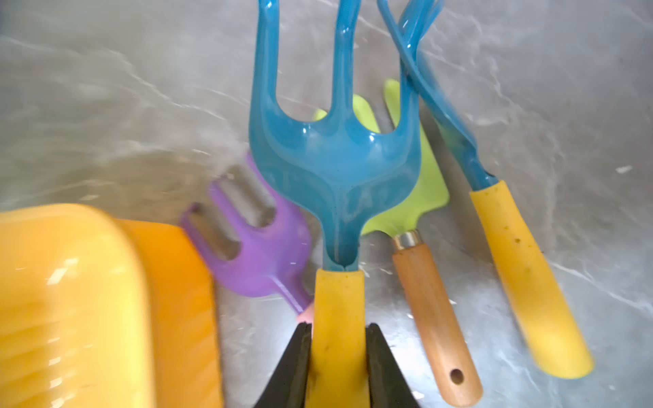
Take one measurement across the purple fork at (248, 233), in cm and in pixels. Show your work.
Actual size ≈ 11.0 cm
Edges: (209, 190), (309, 302)
Apparent size = √((309 - 209)² + (302 - 190)²) = 150 px
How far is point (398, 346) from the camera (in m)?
0.153
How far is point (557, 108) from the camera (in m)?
0.150
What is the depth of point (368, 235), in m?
0.160
